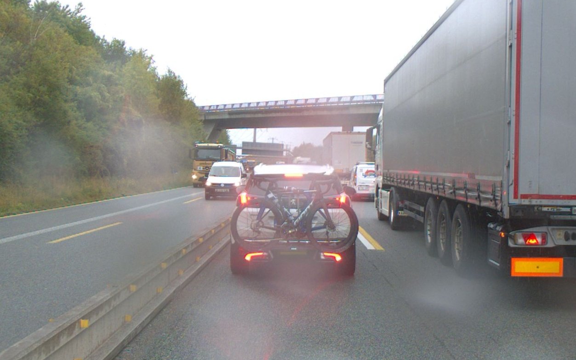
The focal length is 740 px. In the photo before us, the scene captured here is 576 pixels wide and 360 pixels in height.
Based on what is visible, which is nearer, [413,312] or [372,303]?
[413,312]

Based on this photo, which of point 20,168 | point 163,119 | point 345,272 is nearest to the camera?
point 345,272

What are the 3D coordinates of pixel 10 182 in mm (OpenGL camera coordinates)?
(-11805, -85, -32067)

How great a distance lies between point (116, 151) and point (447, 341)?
4316 centimetres

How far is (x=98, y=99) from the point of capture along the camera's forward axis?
48.4 m

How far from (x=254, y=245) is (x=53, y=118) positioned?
98.5 ft

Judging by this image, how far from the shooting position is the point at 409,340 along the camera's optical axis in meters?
6.85

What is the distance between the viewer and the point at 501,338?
7874 millimetres

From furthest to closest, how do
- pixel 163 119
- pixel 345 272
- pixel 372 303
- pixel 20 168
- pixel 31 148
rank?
pixel 163 119
pixel 31 148
pixel 20 168
pixel 345 272
pixel 372 303

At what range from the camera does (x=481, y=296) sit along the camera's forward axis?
8125 millimetres

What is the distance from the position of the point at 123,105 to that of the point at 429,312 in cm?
4709

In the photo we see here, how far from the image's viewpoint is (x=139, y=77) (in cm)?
6941

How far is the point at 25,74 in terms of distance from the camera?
1476 inches

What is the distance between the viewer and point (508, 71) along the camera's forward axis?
25.8 ft

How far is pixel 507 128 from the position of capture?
7888mm

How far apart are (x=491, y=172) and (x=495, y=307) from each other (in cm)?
141

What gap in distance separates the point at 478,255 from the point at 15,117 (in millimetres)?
26414

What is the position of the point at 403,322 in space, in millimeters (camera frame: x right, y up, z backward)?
(1169, -1379, -7497)

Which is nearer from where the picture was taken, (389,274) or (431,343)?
(431,343)

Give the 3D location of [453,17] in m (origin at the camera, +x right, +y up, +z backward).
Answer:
(1.79, 1.67, -7.93)

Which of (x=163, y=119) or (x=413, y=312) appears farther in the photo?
(x=163, y=119)

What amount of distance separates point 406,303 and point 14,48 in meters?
39.7

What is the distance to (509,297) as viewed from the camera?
26.2 feet
